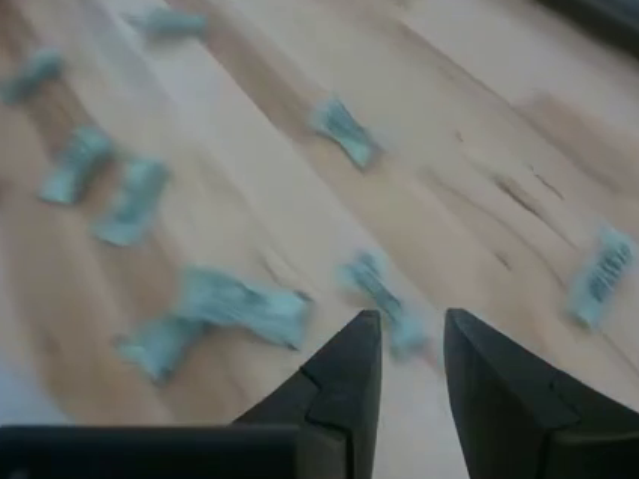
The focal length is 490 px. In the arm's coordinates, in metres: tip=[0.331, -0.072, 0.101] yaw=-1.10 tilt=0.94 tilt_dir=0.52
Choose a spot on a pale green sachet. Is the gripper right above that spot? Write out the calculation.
Pale green sachet: pixel (121, 226)
Where the gripper would land: (408, 439)
Gap right in the image ≈ -0.158 m
Gap up in the image ≈ 0.114 m
Image right, in the arm's axes = (cos(yaw), sin(yaw)) = (cos(-1.10), sin(-1.10)) = (0.454, -0.891)
Image up, in the arm's axes = (-sin(yaw), cos(yaw)) = (0.891, 0.454)
Move = gap right · image right + gap up · image up = -0.158 · (0.454, -0.891) + 0.114 · (0.891, 0.454) = (0.030, 0.193) m
Goal = tip + move = (0.331, -0.072) + (0.030, 0.193) = (0.361, 0.121) m
Distance to move = √(0.030² + 0.193²) = 0.195 m
Lined up (within 0.02 m)? 0.195 ≥ 0.02, so no
